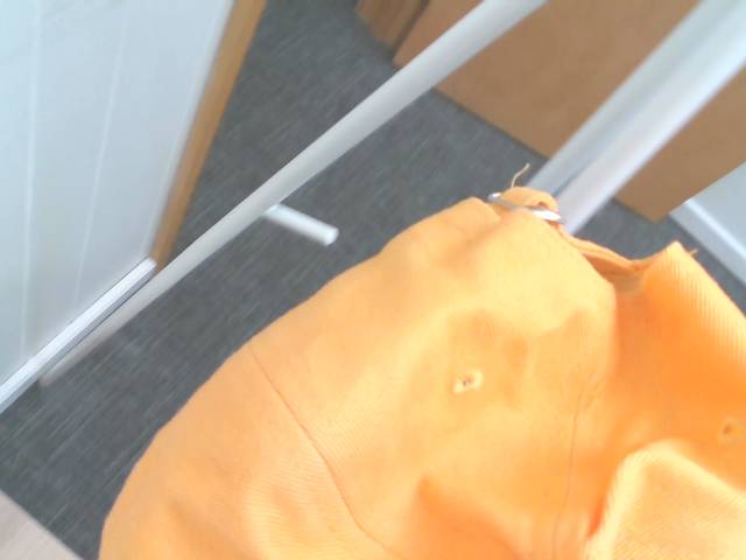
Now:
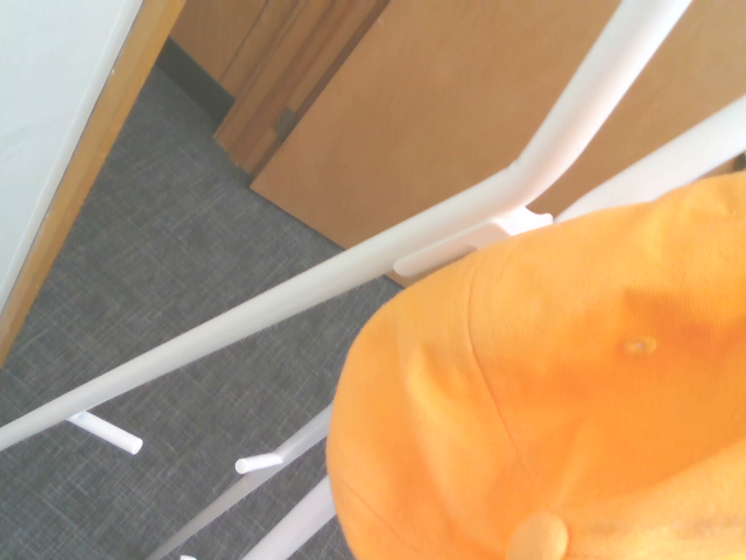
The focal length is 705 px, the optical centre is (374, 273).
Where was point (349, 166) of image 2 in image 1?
hidden
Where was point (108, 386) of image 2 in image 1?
[305, 165]
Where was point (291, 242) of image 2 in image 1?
[436, 117]
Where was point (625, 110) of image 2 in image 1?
out of view
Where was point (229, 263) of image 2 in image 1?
[375, 139]
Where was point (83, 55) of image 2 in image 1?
out of view
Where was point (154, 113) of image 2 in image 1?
out of view
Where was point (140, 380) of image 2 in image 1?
[338, 149]
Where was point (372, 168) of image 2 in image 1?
[522, 27]
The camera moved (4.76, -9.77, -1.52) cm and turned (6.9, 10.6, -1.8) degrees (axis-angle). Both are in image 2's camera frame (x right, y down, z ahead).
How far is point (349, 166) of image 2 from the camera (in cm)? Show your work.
In image 1: hidden, so can't triangulate
Depth ≈ 176.5 cm
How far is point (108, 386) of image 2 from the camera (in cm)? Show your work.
In image 1: (305, 165)
Lens distortion: small
Without the rotation = (305, 165) rotated by (-6.9, -10.6, 1.8) degrees = (173, 244)
Disparity in y = 244 − 386 = -142 px
Pixels from centre = 244 − 273 = -29 px
Depth = (focal length × move down − pixels from centre × move ahead) / disparity = (705 × (-9.77) − (-29) × (-1.52)) / (-142) = (-6887.85 − 44.08) / (-142) = -6931.93 / (-142) = 48.8 cm
